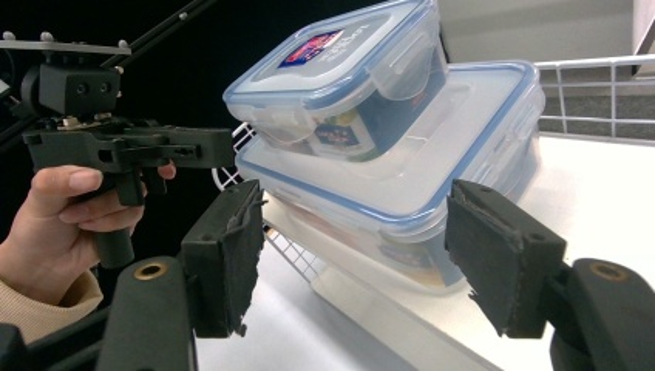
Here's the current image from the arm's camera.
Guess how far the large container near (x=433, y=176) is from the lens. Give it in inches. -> The large container near (x=433, y=176) sits about 6.1 inches away.
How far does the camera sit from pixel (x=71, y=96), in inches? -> Estimated at 9.2 inches.
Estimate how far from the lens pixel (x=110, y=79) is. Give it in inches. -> Its depth is about 10.3 inches.
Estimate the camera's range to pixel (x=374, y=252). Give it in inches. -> 7.9 inches or so.
